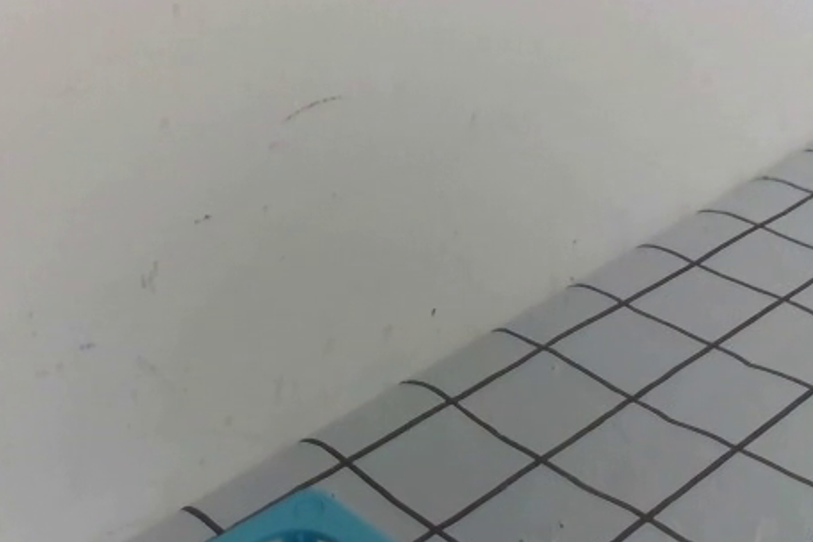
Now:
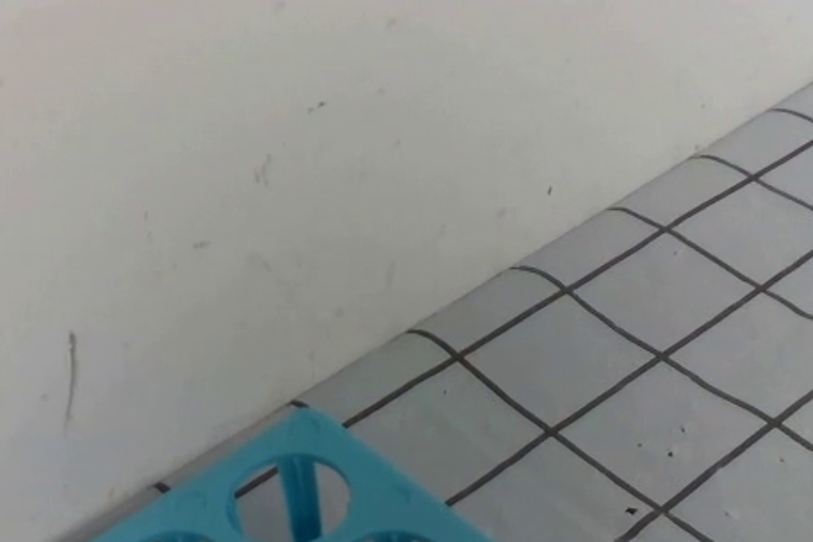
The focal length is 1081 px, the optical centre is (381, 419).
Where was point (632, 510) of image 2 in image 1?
out of view
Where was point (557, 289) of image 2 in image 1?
[442, 400]
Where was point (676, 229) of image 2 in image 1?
[553, 347]
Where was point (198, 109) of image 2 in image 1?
[85, 216]
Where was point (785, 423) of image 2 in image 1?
[656, 518]
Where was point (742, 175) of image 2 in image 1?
[613, 301]
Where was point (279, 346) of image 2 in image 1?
[168, 451]
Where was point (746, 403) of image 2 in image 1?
[620, 501]
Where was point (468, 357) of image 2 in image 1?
[356, 462]
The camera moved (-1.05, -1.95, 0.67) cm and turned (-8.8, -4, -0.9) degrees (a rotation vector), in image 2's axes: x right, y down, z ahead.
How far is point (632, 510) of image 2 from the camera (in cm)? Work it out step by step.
In image 1: out of view, so can't triangulate
Estimated depth ≈ 29.0 cm
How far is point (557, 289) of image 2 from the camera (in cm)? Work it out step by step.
In image 1: (442, 400)
Lens distortion: small
With the camera's turn undone = (442, 400) rotated by (8.8, 4, 0.9) degrees = (521, 233)
Shift in y = 233 - 289 = -56 px
Pixels from centre = 233 - 419 = -186 px
Depth = (focal length · move down - pixels from centre · move ahead) / shift = (1081 · (-1.95) - (-186) · 0.67) / (-56) = (-2107.95 - (-124.62)) / (-56) = -1983.33 / (-56) = 35.4 cm
